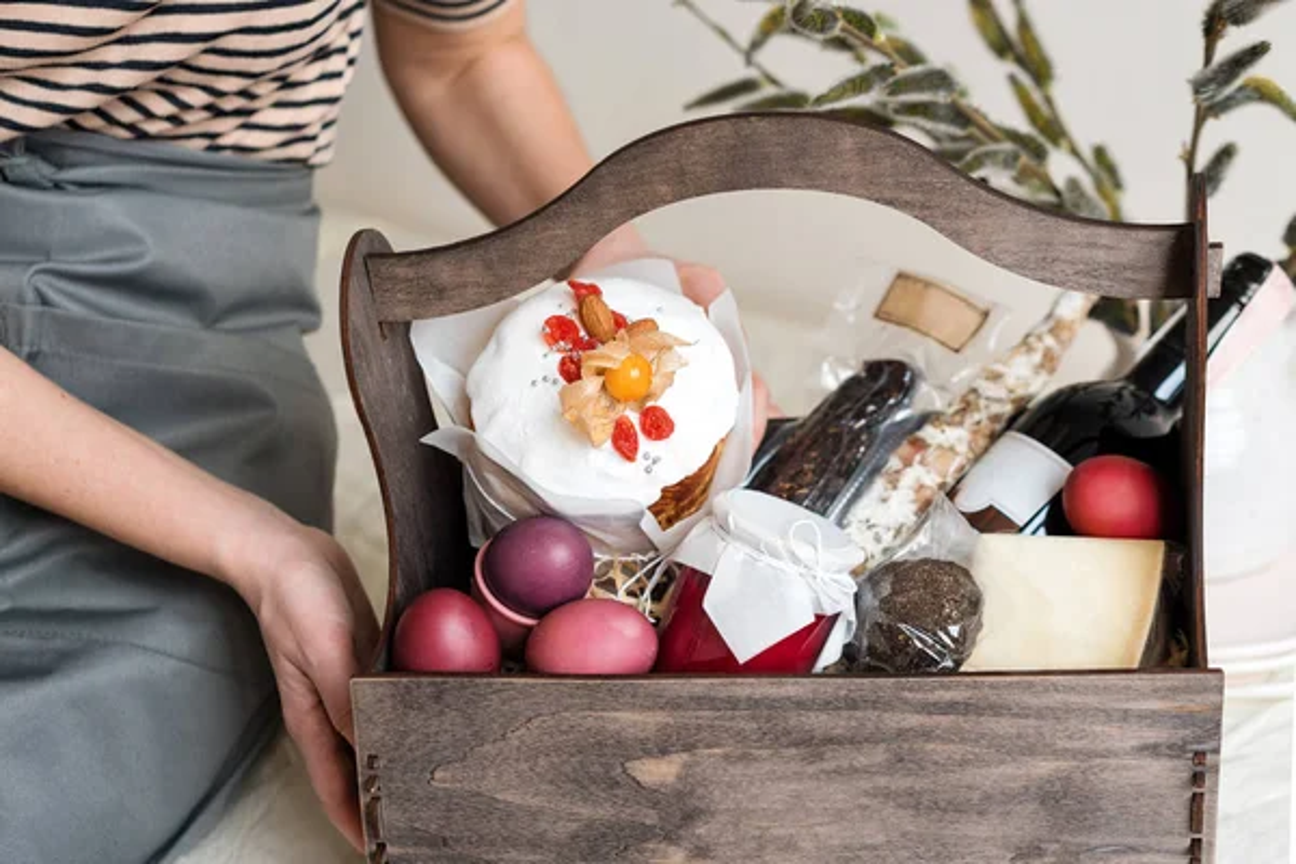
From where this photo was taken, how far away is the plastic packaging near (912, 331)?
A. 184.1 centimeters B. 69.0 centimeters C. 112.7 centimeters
C. 112.7 centimeters
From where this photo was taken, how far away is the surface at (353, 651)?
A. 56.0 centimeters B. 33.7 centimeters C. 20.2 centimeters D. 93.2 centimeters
D. 93.2 centimeters
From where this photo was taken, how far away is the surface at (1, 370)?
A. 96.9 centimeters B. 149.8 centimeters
A. 96.9 centimeters
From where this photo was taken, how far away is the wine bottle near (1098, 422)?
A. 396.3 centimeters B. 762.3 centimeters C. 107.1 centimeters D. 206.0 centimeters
C. 107.1 centimeters
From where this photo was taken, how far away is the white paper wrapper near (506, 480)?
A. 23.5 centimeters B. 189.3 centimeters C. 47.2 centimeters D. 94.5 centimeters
D. 94.5 centimeters
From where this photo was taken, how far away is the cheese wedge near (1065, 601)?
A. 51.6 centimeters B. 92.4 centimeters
B. 92.4 centimeters
